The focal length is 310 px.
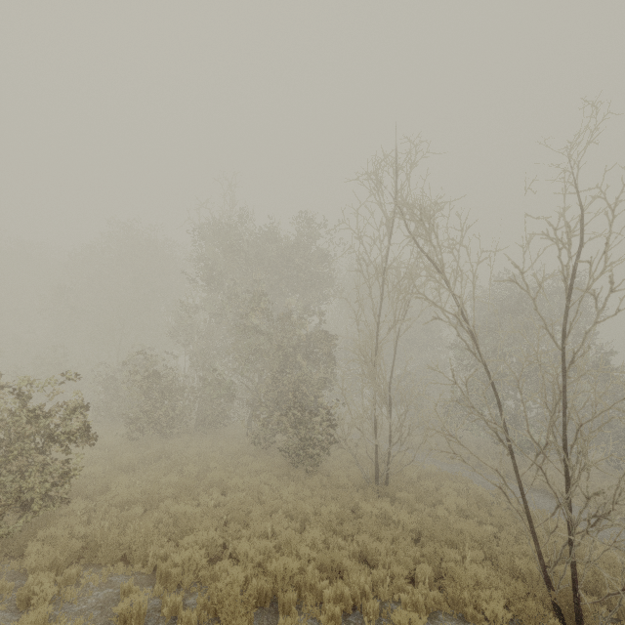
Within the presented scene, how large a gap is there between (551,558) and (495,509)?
262cm

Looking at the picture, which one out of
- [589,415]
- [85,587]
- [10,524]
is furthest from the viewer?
[589,415]

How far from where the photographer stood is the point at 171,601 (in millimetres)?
5383

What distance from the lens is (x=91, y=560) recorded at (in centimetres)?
687

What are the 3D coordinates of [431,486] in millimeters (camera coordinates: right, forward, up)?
(4592, 12094, -6746)

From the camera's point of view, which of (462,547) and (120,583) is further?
(462,547)

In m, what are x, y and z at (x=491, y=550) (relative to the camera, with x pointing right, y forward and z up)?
(4.84, 8.45, -6.43)

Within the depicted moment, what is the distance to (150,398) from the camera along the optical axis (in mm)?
15617

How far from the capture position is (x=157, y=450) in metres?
13.8

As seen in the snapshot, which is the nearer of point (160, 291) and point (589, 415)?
point (589, 415)

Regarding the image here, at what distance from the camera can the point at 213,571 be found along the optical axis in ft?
21.0

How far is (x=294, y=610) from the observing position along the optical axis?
5.46 meters

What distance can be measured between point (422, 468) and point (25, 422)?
1560cm

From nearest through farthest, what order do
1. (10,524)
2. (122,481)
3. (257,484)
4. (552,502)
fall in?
(10,524) < (122,481) < (257,484) < (552,502)

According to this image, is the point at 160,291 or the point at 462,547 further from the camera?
the point at 160,291

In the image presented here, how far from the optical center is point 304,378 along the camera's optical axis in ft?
52.6

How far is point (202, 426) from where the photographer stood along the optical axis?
18.5 m

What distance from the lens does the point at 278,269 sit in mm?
18359

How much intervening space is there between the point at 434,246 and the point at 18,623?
32.9 ft

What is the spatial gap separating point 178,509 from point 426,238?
988 centimetres

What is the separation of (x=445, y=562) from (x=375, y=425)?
4544mm

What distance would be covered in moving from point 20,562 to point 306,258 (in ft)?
54.9

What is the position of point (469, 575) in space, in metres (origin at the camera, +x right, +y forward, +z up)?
(3.47, 6.92, -5.83)
